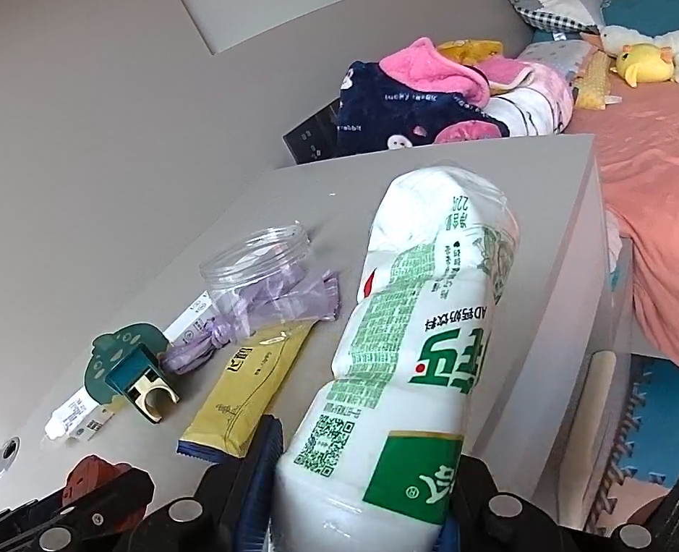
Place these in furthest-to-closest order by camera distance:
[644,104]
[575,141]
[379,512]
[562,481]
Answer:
[644,104] → [562,481] → [575,141] → [379,512]

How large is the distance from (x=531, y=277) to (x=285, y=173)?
1.564ft

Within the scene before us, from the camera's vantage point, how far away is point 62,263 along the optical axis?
19.01 inches

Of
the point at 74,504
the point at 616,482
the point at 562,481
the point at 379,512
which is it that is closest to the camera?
the point at 379,512

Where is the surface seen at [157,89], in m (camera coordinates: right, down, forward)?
(-0.256, -0.269, 0.557)

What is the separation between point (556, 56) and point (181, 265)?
4.490 ft

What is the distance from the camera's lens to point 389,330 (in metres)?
0.097

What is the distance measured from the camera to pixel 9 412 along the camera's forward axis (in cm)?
42.5

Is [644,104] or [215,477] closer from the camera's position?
[215,477]

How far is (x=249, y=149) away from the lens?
68.2 cm

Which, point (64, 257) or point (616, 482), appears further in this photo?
point (616, 482)

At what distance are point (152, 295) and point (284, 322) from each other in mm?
290

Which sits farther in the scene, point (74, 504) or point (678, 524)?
point (678, 524)

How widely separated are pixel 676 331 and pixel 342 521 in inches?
36.57

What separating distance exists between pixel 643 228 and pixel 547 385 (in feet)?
1.895

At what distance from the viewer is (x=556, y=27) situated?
1452mm

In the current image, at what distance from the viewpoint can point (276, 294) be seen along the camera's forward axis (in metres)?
0.318

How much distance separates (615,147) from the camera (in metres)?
0.852

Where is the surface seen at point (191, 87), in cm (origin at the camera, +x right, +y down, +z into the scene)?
(-21.8, -28.2, 59.5)

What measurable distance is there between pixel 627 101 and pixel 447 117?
32.23 inches

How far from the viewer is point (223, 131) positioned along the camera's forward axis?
64.4cm

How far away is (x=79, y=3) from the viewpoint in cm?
44.6

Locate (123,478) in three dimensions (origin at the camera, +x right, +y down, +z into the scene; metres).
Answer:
(-0.098, 0.088, 0.167)
